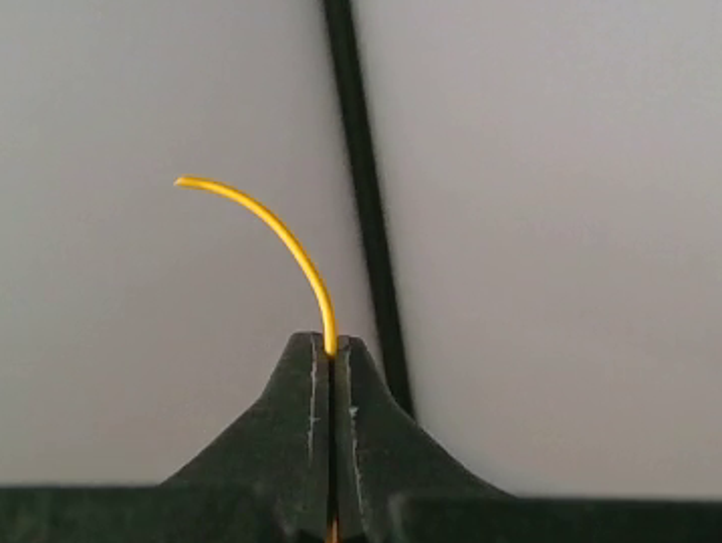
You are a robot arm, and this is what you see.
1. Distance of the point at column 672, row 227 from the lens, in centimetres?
68.4 cm.
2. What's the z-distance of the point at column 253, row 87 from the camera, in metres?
Maybe 0.863 m.
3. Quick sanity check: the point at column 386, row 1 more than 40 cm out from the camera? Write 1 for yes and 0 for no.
1
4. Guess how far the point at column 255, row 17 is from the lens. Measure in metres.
0.845 m or so.
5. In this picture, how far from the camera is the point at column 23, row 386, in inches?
Roughly 30.7 in.
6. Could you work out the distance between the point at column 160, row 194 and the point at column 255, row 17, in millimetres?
About 216 mm, straight-line.
